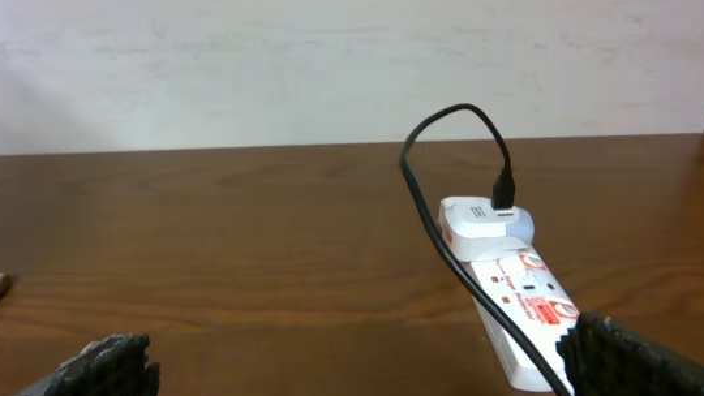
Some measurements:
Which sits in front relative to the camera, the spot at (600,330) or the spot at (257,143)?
the spot at (600,330)

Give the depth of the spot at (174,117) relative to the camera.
23.1 in

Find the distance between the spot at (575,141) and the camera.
24.3 in

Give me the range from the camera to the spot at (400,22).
21.1 in

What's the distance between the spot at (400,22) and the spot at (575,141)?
12.1 in

